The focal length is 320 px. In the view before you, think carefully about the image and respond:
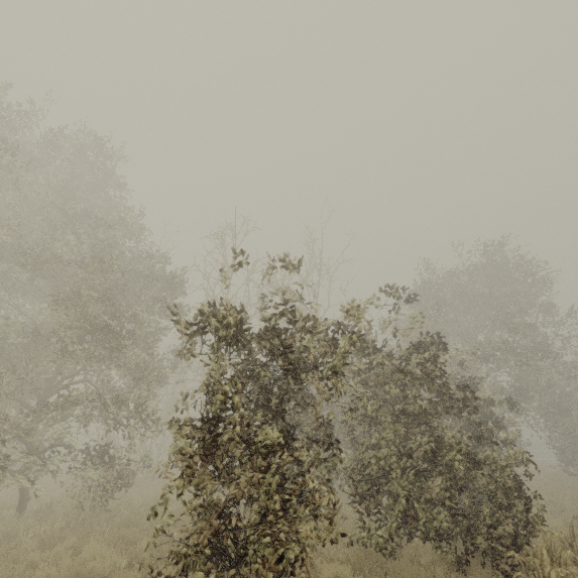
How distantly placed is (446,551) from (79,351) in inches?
437

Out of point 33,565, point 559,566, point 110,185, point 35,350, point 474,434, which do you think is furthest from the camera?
point 110,185

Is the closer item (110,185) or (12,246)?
(12,246)

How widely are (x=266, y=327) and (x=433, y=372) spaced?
4111 mm

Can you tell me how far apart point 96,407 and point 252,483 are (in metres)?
8.82

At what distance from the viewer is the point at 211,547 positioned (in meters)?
4.55

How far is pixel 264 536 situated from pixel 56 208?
13809 mm

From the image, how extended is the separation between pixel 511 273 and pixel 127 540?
22570mm

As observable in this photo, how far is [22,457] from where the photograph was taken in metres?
9.98

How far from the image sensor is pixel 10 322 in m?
10.7

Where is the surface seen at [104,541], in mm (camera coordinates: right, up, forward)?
(-4862, -6672, 8610)

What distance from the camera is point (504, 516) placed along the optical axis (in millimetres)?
6750

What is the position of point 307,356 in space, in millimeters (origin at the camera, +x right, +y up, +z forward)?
(318, -1168, 5526)

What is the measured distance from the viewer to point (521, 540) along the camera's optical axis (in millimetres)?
6051

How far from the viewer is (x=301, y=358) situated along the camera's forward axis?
5.31m

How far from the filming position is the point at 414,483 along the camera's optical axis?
23.4ft

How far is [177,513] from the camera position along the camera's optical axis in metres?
11.1

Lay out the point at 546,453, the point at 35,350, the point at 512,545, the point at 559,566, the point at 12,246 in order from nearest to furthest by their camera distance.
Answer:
1. the point at 559,566
2. the point at 512,545
3. the point at 12,246
4. the point at 35,350
5. the point at 546,453

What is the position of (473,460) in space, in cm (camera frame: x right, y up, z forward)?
(416, -387, 717)

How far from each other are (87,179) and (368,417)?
16.5 m

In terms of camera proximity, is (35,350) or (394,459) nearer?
(394,459)

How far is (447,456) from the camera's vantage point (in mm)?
6711

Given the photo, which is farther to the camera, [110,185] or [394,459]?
[110,185]
